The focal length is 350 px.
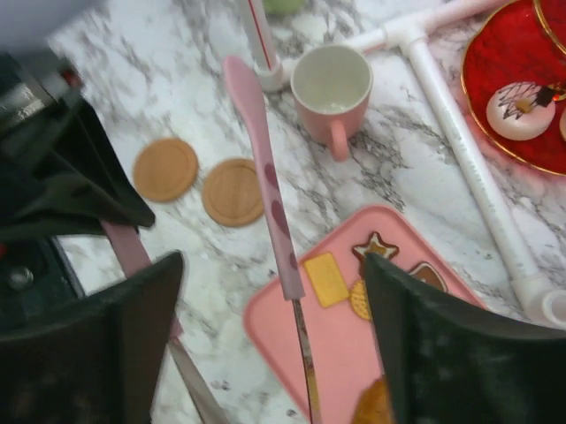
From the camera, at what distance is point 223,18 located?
511 millimetres

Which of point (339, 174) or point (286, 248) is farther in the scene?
point (339, 174)

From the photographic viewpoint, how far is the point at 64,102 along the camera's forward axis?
139mm

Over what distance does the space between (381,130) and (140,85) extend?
35.1 centimetres

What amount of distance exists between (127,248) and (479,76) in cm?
45.1

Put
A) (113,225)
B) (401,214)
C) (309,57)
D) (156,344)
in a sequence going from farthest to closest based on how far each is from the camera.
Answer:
1. (401,214)
2. (309,57)
3. (113,225)
4. (156,344)

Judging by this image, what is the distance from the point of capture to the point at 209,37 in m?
0.507

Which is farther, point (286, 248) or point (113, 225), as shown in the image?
point (113, 225)

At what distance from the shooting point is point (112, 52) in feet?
1.724

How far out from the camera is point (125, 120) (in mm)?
493

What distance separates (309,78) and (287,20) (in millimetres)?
168

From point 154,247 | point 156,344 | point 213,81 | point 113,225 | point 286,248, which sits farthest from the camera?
point 213,81

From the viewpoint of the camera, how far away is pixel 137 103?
19.57 inches

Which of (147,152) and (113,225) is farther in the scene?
(147,152)

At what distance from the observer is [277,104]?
1.525 feet

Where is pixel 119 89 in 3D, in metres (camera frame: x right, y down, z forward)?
(-0.245, -0.185, 0.508)

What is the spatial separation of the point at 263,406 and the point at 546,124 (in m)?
0.442

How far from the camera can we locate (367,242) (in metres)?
0.395

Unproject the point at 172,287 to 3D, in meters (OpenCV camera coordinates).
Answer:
(-0.046, 0.030, 0.142)

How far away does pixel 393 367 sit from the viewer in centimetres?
11.6

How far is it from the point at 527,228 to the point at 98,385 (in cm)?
43.6

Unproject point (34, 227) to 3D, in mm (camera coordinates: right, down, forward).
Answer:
(-104, 5, 142)

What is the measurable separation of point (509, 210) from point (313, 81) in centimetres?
26.8
